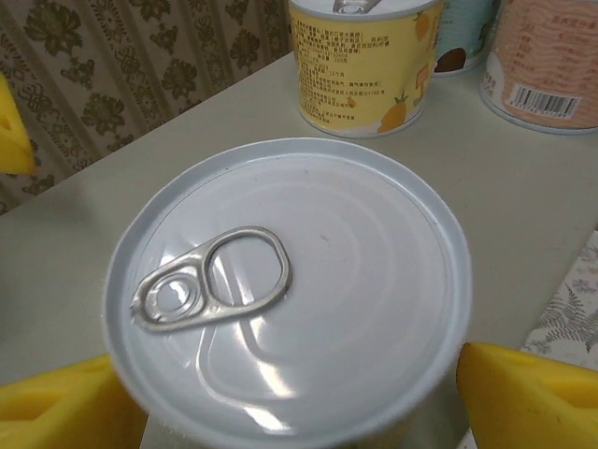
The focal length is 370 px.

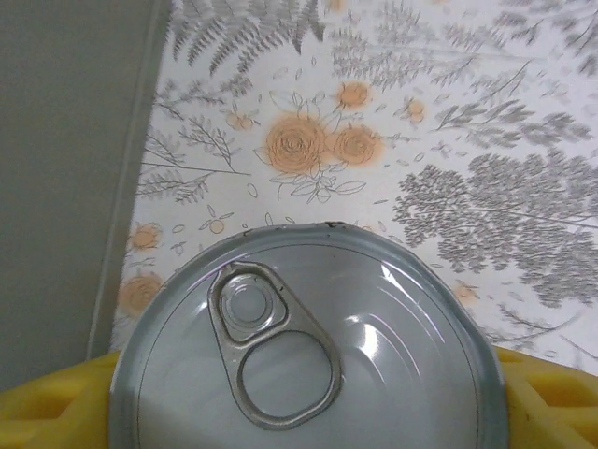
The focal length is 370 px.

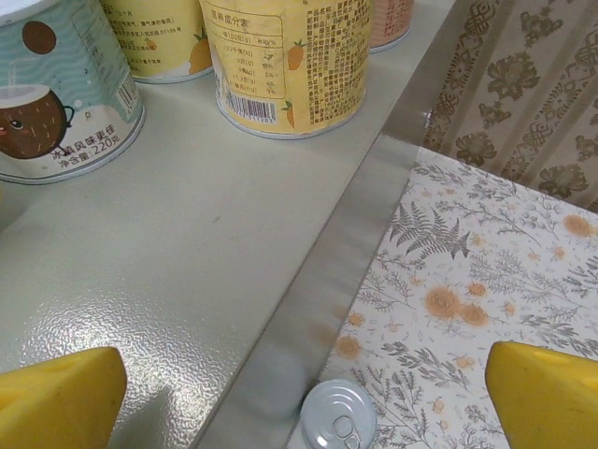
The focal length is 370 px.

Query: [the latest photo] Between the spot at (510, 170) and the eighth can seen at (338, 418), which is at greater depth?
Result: The spot at (510, 170)
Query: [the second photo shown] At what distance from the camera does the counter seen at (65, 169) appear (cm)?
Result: 17.5 cm
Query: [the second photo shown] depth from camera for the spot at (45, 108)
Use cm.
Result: 15.9 cm
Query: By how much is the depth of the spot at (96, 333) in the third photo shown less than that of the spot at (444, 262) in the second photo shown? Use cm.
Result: 12.2 cm
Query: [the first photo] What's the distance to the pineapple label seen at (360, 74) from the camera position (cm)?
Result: 16.8 cm
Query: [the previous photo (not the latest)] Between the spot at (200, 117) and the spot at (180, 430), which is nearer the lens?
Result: The spot at (180, 430)
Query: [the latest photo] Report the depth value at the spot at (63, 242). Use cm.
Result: 13.4 cm
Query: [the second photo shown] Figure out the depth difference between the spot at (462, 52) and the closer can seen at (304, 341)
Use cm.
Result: 19.9 cm
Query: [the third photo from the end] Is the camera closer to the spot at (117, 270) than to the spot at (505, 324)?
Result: Yep
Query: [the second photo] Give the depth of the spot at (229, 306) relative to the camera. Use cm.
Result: 7.2 cm
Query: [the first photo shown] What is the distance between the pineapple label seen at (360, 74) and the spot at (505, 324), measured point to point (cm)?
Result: 12.0 cm
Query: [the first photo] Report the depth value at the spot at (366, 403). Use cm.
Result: 6.4 cm
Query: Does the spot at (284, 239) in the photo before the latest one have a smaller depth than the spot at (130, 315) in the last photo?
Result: Yep
